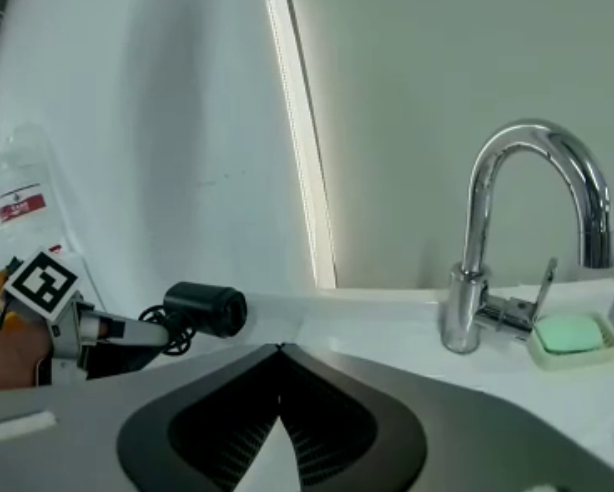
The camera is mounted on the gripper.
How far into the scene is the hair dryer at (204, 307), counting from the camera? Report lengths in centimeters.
The depth is 32.7 cm.
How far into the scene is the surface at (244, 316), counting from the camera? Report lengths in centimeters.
The depth is 37.4 cm.
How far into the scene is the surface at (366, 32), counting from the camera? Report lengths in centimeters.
The depth is 33.9 cm.
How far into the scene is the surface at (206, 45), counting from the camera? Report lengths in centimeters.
The depth is 31.5 cm.
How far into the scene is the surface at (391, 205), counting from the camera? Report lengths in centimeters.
The depth is 44.7 cm.
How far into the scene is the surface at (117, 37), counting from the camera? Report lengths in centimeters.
The depth is 36.2 cm.
